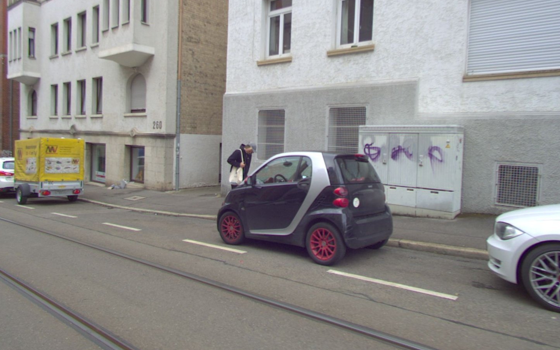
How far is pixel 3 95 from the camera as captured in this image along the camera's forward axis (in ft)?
86.3

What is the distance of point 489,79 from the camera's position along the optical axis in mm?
7370

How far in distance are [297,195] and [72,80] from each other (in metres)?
18.0

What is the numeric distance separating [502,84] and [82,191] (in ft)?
41.2

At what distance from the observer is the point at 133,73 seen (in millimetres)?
15343

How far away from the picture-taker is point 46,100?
69.6 ft

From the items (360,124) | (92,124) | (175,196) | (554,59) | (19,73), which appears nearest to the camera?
(554,59)

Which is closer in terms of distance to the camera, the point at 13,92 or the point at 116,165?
the point at 116,165

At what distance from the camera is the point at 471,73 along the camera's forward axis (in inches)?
302

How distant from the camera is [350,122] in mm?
9473

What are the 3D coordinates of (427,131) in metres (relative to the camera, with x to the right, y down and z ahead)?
(2.83, -0.82, 7.52)

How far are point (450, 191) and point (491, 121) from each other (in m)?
1.48

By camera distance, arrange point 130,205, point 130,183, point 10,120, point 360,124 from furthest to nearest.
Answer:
point 10,120
point 130,183
point 130,205
point 360,124

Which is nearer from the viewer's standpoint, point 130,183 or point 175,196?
point 175,196

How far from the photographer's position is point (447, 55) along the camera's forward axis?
7866mm

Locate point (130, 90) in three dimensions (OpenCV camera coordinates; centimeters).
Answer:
(-633, -349, 1598)

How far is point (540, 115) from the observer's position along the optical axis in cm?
689

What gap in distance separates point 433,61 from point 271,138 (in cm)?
500

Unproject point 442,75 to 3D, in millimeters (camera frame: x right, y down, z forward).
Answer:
(3310, -1978, 7913)

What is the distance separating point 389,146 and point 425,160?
30.4 inches

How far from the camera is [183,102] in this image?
48.0 feet

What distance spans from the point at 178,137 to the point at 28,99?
1497 cm

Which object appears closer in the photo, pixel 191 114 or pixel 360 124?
pixel 360 124
